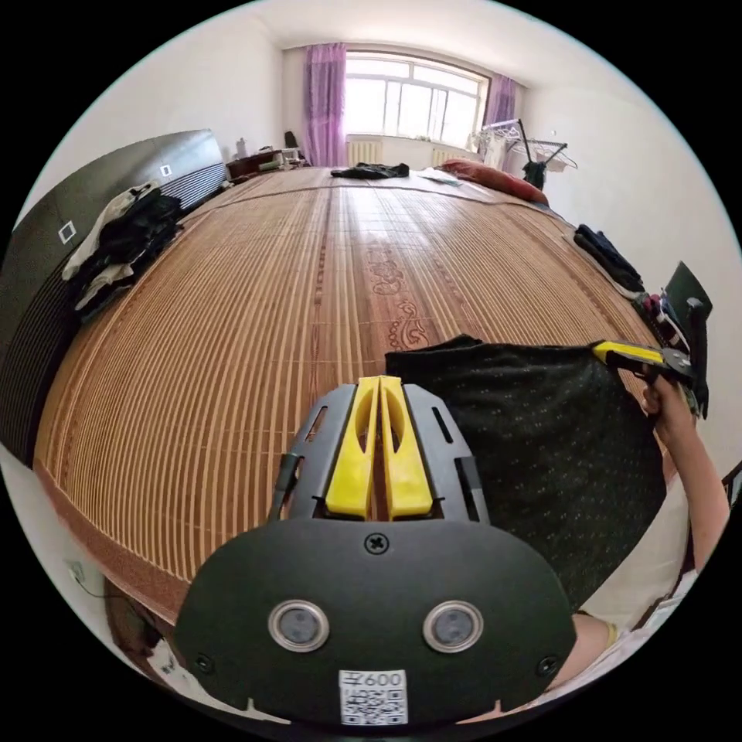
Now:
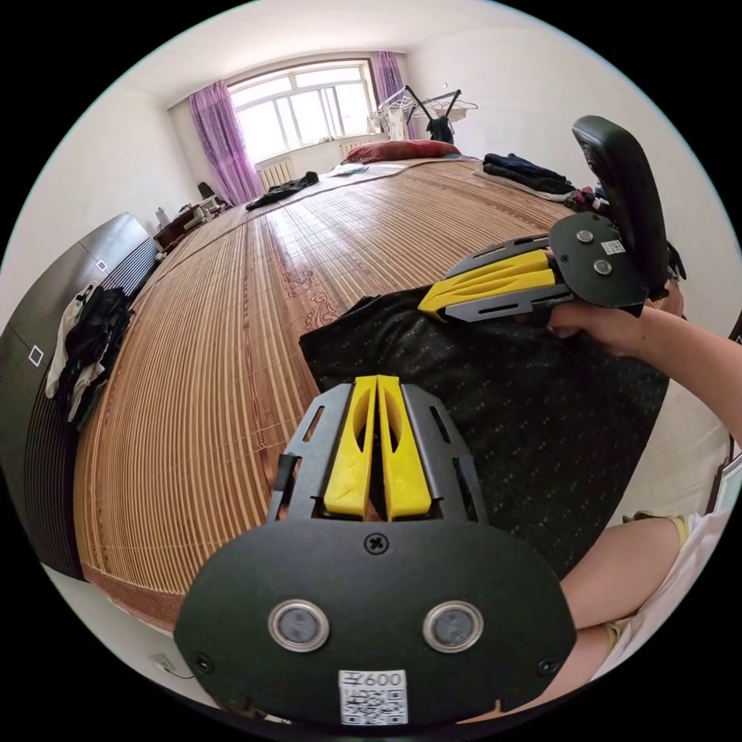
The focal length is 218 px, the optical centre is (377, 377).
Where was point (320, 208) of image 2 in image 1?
[413, 206]
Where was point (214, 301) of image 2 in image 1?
[282, 255]
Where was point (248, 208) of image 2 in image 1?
[333, 174]
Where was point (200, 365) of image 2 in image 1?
[250, 321]
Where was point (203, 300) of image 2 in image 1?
[268, 249]
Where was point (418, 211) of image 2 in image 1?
[509, 254]
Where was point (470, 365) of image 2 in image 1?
[538, 444]
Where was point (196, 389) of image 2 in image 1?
[239, 348]
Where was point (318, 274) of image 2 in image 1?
[408, 280]
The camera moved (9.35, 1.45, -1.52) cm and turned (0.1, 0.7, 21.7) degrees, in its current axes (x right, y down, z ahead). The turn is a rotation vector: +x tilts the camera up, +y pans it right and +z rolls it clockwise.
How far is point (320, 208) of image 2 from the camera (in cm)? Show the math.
In image 1: (413, 206)
Lens distortion: too large to triangulate
Depth by eye ≈ 62.0 cm
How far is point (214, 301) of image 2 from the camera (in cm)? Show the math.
In image 1: (282, 255)
Lens distortion: too large to triangulate
Depth by eye ≈ 40.5 cm
